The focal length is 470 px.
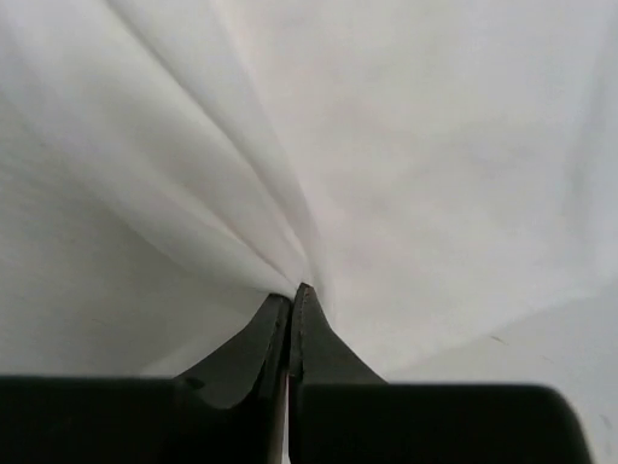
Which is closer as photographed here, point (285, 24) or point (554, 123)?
point (285, 24)

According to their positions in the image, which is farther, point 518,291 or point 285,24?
point 518,291

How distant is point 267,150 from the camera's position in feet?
0.572

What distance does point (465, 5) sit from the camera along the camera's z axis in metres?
0.183

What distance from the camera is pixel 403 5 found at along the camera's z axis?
0.176m

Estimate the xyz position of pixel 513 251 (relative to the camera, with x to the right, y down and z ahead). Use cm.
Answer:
(9.9, 1.0, 22.6)

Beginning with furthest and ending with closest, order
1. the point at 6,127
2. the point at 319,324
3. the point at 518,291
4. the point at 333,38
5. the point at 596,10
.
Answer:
the point at 518,291
the point at 596,10
the point at 333,38
the point at 6,127
the point at 319,324

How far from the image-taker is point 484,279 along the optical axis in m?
0.226

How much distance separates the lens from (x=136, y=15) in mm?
150

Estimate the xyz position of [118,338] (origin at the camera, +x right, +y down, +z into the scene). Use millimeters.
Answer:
(-74, 42, 183)

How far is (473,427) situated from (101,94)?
156mm

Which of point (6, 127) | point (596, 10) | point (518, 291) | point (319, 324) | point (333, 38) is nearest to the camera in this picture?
point (319, 324)

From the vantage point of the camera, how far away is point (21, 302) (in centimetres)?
16.9

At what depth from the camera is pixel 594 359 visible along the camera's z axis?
267 millimetres

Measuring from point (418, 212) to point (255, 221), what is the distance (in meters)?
0.072

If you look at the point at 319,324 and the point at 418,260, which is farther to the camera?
the point at 418,260

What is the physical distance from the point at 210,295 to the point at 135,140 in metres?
0.065

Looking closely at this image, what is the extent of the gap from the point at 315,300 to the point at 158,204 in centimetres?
7.3

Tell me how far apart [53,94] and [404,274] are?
15.2 centimetres

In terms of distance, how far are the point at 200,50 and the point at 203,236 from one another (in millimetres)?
64

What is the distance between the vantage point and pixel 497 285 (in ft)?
0.751

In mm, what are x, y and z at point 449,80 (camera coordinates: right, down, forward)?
(56, -61, 190)

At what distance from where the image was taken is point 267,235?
184 mm
